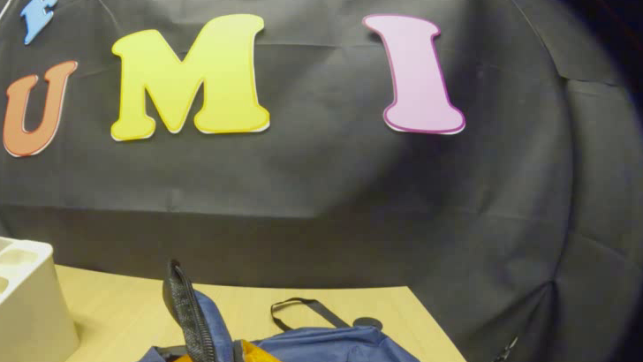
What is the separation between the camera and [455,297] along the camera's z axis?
593mm

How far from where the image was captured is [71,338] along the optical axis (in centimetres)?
22.7

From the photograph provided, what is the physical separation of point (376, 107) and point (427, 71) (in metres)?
0.151

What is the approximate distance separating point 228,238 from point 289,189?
167 mm

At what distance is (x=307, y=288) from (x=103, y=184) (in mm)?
533

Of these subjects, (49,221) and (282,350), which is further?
(49,221)

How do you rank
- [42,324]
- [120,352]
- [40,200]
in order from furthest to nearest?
1. [40,200]
2. [120,352]
3. [42,324]

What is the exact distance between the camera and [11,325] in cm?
12.0

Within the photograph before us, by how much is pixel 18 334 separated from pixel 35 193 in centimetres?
52.3

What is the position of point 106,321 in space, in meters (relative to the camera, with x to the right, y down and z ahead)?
(-0.366, 0.283, 0.329)

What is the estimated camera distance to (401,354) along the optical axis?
0.289 m

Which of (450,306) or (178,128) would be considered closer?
(178,128)

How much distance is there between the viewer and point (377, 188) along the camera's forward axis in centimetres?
54.2

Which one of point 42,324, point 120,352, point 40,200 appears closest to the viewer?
point 42,324

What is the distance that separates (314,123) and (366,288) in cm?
42.6

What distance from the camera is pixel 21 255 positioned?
0.207 meters

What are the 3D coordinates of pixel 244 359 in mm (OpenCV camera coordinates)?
(-29, 90, 99)

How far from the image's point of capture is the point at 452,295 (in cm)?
59.4

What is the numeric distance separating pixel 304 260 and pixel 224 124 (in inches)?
13.80

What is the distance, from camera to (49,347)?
0.175 meters

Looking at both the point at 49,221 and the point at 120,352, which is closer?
the point at 120,352

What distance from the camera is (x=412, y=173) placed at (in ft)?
1.777

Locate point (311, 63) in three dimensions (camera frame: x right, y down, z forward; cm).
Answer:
(-0.2, -26.3, 51.5)
